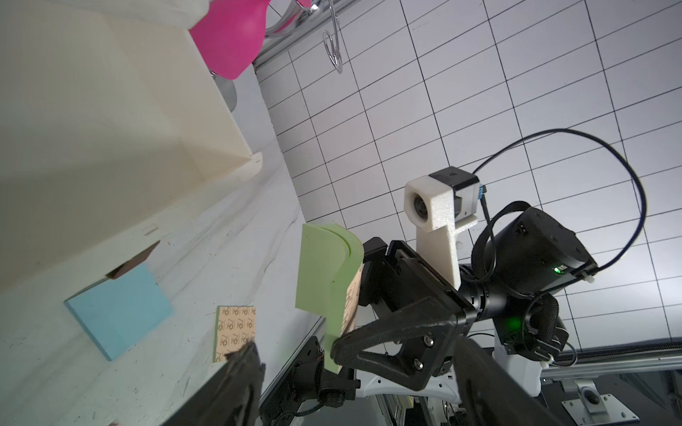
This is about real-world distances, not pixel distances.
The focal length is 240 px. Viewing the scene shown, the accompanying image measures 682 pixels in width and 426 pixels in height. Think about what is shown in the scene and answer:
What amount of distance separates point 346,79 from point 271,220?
1.366ft

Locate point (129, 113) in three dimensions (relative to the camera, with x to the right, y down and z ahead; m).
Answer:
(-0.182, -0.076, 0.194)

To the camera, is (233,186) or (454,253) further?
(233,186)

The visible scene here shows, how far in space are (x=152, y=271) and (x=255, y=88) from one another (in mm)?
505

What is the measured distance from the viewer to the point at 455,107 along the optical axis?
59.8 centimetres

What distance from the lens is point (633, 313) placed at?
1.835 feet

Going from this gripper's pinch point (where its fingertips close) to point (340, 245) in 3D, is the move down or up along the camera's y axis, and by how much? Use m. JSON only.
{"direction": "up", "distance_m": 0.031}

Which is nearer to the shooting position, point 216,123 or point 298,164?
point 216,123

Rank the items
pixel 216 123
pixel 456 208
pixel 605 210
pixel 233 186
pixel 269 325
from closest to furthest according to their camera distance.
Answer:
pixel 456 208 → pixel 233 186 → pixel 216 123 → pixel 269 325 → pixel 605 210

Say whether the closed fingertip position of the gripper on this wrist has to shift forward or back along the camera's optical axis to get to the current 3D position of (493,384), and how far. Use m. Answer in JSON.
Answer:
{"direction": "back", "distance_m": 0.026}

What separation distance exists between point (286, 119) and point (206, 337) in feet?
1.917

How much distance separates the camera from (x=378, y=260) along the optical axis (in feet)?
0.713

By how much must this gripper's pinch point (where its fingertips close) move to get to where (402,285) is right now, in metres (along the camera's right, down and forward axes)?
(0.042, 0.006, 0.104)

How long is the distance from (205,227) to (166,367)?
0.195 m

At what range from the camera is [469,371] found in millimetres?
81

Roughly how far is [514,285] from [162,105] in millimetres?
343

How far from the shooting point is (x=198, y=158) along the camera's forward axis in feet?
0.791

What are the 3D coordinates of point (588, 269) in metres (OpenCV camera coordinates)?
(0.185, 0.041, 0.187)

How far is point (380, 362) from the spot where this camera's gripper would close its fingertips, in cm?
8.5

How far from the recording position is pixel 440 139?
0.620m

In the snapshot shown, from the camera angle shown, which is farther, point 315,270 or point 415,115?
point 415,115

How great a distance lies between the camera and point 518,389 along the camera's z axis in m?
0.068

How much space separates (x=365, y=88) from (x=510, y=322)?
60.9 cm

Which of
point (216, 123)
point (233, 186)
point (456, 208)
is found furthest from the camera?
point (216, 123)

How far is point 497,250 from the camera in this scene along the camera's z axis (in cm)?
20.9

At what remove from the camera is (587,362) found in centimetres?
59.4

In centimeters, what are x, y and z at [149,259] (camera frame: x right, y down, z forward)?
(-27.8, 5.9, 32.5)
